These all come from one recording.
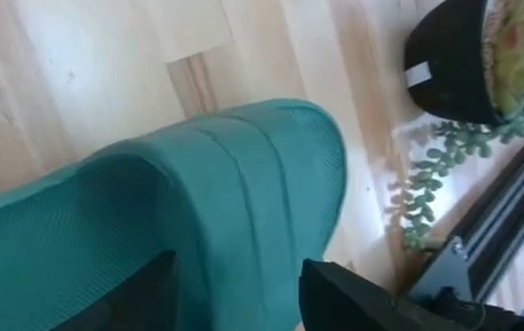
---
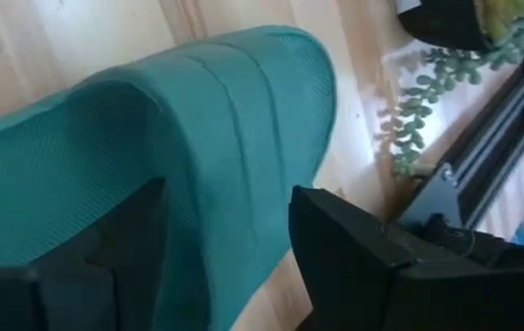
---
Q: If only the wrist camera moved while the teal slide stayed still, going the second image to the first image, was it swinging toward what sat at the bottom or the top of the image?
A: The top.
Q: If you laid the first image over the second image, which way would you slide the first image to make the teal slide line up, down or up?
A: Up.
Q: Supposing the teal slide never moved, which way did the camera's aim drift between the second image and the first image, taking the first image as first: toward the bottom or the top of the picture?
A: The bottom.
